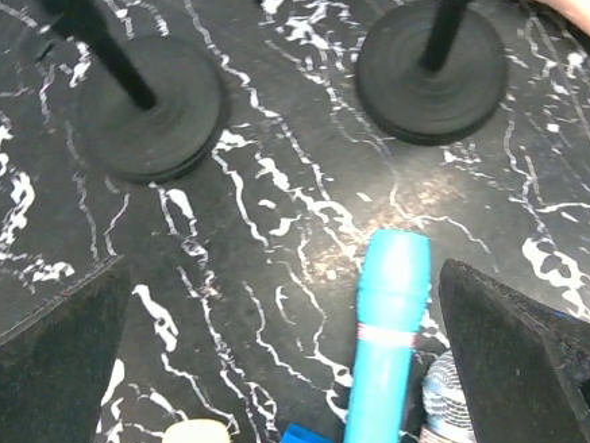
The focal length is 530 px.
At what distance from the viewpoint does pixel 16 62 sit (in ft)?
1.387

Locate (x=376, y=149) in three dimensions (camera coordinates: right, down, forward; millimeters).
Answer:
(59, -53, 384)

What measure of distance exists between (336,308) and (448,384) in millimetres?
90

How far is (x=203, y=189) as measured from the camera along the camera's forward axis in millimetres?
390

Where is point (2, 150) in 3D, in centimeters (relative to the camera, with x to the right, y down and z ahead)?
(-23.1, -5.6, 41.0)

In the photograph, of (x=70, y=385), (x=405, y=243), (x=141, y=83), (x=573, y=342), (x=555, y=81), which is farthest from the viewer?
(x=555, y=81)

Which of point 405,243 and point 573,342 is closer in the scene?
point 573,342

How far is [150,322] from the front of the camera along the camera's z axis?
14.79 inches

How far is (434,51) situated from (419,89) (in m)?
0.034

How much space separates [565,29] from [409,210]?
0.592 ft

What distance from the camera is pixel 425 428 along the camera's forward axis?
32.2cm

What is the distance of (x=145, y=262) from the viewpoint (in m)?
0.384

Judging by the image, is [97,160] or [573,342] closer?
[573,342]

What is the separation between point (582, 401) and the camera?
0.259ft

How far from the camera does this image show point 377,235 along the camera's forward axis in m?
0.339

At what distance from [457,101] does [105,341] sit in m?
0.315

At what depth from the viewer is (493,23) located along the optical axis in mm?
393

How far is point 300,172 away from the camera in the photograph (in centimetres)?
38.5

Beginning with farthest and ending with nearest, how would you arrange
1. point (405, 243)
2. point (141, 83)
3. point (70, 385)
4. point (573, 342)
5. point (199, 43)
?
point (199, 43)
point (141, 83)
point (405, 243)
point (70, 385)
point (573, 342)

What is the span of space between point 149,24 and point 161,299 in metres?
0.218

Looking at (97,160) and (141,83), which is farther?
(97,160)

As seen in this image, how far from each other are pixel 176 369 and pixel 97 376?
25.3 cm

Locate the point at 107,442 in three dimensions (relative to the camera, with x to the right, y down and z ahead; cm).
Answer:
(-12.9, 15.1, 36.4)
